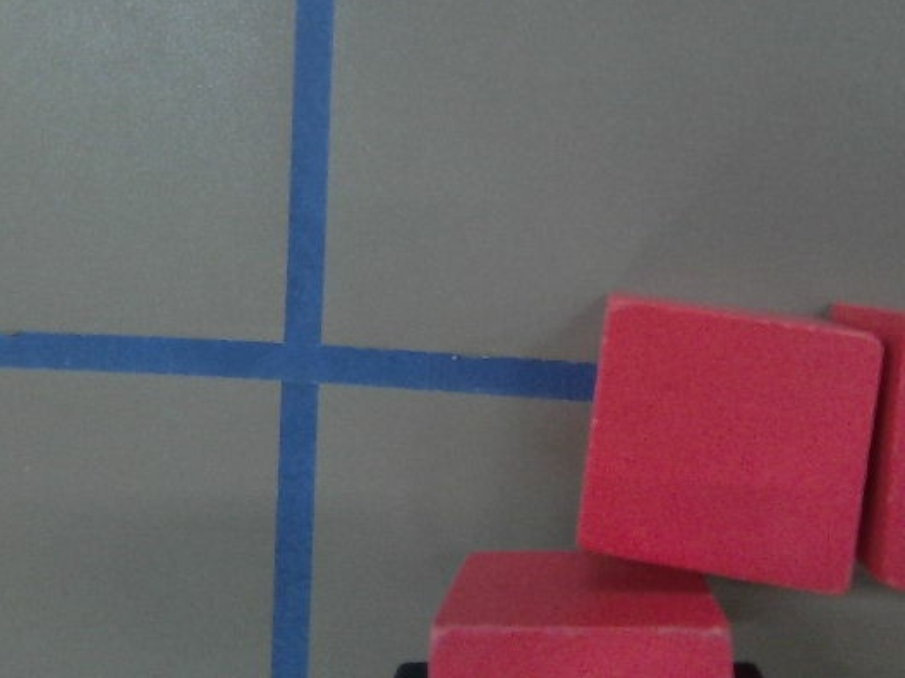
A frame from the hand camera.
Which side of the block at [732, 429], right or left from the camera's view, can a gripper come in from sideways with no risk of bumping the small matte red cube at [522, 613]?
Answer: Right.
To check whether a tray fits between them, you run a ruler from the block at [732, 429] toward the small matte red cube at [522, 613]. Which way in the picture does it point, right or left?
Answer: Left.
